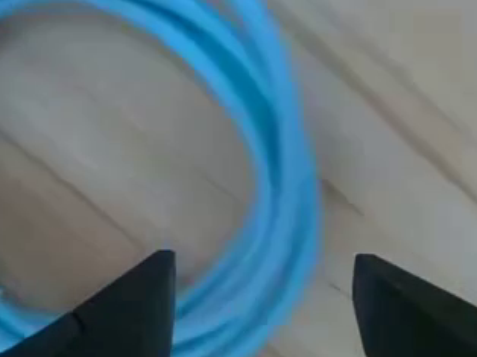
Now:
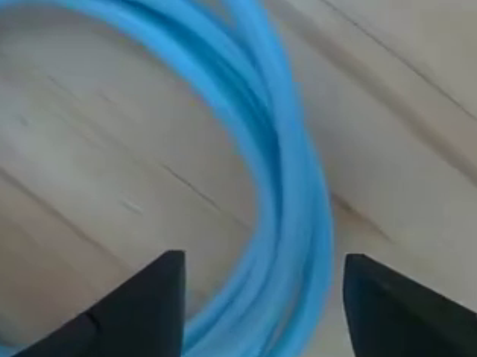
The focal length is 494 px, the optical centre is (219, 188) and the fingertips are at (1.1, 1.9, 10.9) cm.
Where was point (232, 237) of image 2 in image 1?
[231, 211]
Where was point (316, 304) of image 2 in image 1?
[305, 272]
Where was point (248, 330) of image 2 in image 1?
[242, 296]
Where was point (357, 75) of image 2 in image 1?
[344, 73]
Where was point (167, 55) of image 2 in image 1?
[179, 50]
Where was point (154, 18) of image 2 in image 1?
[168, 17]
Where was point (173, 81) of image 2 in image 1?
[183, 73]
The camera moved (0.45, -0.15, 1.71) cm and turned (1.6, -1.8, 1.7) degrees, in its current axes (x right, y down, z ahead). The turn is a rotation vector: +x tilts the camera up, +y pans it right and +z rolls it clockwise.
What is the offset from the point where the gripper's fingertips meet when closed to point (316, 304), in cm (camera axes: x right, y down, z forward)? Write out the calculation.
In image 1: (305, 272)
Lens distortion: small
With the camera's turn undone = (305, 272) rotated by (-1.6, 1.8, -1.7) degrees = (324, 284)
Disparity in y = 284 − 304 = -20 px
Pixels from centre = 284 − 188 = 96 px
Depth = (focal length × move down − pixels from centre × move ahead) / disparity = (494 × (-0.15) − 96 × 1.71) / (-20) = (-74.1 − 164.16) / (-20) = -238.26 / (-20) = 11.9 cm
Right of the camera = (x − centre x) × depth / focal length = (316 − 219) × 11.9 / 494 = 2.3 cm
Down from the camera = (y − centre y) × depth / focal length = (304 − 188) × 11.9 / 494 = 2.8 cm
From the fingertips = (right, down, depth) − fingertips = (2.3, 2.8, 11.9) − (1.1, 1.9, 10.9) = (1.2, 0.9, 1.0) cm
Between the fingers? maybe
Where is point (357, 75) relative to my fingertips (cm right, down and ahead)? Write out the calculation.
In image 1: (344, 73)
Lens distortion: small
With the camera's turn undone = (344, 73) rotated by (-1.6, 1.8, -1.7) degrees = (357, 83)
Disparity in y = 83 − 75 = 8 px, too small to triangulate
Depth by eye ≈ 11.8 cm
Right of the camera = (x − centre x) × depth / focal length = (357 − 219) × 11.8 / 494 = 3.3 cm
Down from the camera = (y − centre y) × depth / focal length = (75 − 188) × 11.8 / 494 = -2.7 cm
From the fingertips = (right, down, depth) − fingertips = (3.3, -2.7, 11.8) − (1.1, 1.9, 10.9) = (2.2, -4.6, 0.9) cm
Between the fingers? no
